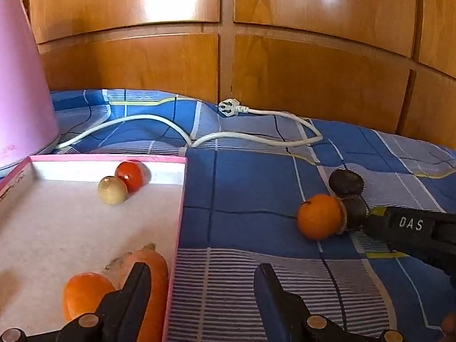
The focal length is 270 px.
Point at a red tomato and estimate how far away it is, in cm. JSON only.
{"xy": [129, 171], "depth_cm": 24.6}
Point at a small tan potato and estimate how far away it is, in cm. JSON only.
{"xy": [112, 190], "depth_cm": 22.7}
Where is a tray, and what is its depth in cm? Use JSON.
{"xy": [44, 228], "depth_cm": 20.8}
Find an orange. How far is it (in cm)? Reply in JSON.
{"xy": [318, 218], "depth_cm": 19.9}
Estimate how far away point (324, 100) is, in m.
0.432
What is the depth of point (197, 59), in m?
0.412
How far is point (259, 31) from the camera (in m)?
0.379
